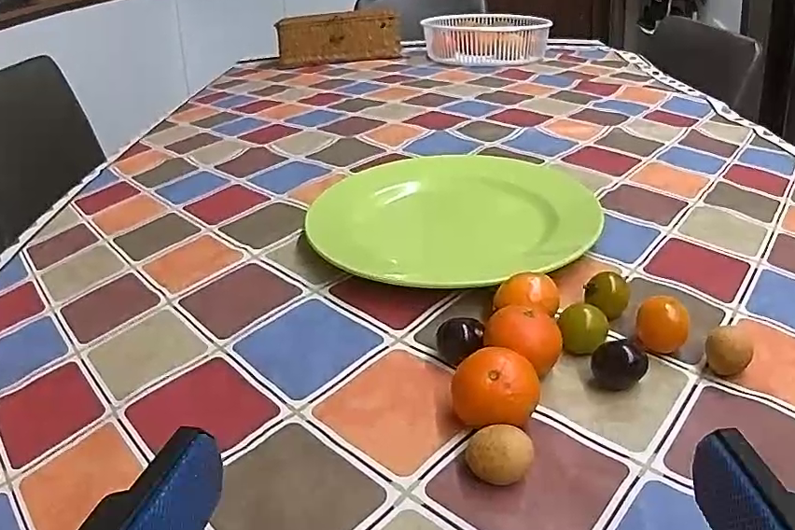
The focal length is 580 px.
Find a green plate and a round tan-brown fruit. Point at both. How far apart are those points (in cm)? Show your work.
Green plate: pixel (419, 222), depth ≈ 44.5 cm
Round tan-brown fruit: pixel (497, 453), depth ≈ 22.7 cm
Difference across the image ≈ 12.1 cm
Depth difference = 44.5 − 22.7 = 21.8 cm
Total distance = √(difference across the image² + depth difference²) = √(12.1² + 21.8²) = 24.9 cm
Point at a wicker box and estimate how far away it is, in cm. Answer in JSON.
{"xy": [362, 33], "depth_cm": 109.3}
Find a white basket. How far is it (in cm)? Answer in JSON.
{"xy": [455, 37], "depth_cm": 101.9}
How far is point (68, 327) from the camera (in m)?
0.335
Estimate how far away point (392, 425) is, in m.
0.268
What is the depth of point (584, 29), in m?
2.554
